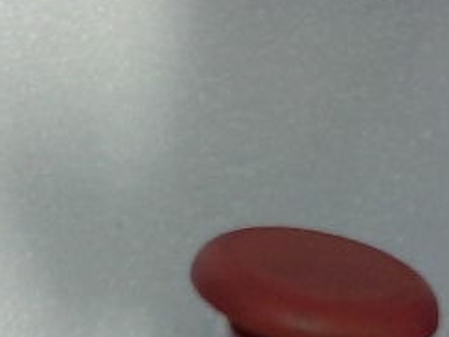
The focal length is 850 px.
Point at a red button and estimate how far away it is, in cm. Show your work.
Location: (317, 301)
Endpoints: (192, 276), (437, 325)
Size in the image = √((437 − 192)² + (325 − 276)²) = 250 px
True size ≈ 4.0 cm
Depth = focal length × true size ÷ size in the image = 850 × 4.0 ÷ 250 = 13.6 cm
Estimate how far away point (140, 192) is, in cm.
18.3
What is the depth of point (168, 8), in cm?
17.4
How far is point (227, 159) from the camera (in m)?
0.182
